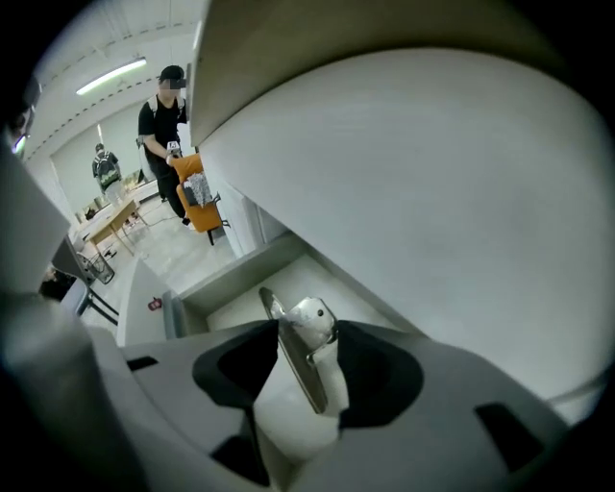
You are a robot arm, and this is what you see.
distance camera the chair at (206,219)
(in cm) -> 90.5
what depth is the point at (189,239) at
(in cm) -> 113.0
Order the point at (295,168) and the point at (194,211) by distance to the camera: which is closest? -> point at (295,168)
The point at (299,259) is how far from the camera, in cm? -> 25.3
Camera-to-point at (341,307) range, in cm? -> 19.1
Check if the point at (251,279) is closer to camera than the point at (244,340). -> nope
